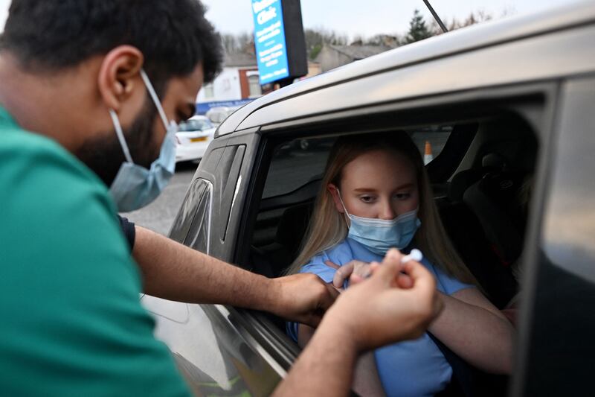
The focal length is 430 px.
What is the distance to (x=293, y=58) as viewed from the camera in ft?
27.7

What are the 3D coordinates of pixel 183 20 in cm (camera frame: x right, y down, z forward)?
(-26, -40, 97)

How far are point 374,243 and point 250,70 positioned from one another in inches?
1630

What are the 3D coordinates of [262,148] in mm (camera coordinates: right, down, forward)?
(-123, -177, 1528)

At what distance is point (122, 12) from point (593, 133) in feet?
2.81

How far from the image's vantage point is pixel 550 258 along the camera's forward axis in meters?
0.64

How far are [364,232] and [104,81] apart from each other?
1.01m

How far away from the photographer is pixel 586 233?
62 centimetres

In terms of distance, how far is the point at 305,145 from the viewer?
2699mm

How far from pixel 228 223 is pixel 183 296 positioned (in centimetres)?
30

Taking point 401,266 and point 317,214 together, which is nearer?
point 401,266

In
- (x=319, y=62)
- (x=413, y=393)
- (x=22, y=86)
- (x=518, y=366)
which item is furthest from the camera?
(x=319, y=62)

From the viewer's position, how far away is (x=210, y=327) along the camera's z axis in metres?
1.45

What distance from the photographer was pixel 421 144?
9.33 feet

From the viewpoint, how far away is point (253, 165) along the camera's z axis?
152 cm

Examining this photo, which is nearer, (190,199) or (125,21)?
(125,21)

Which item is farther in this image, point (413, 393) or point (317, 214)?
point (317, 214)

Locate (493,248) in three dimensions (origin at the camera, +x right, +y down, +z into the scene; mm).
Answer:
(958, 244, 2107)

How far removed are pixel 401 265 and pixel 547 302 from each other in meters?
0.33

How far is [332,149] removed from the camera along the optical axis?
5.80 feet

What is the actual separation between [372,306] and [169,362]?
373 millimetres

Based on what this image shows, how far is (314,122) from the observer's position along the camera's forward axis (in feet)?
3.95

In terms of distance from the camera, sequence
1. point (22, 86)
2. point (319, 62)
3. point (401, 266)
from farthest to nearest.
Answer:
point (319, 62)
point (401, 266)
point (22, 86)
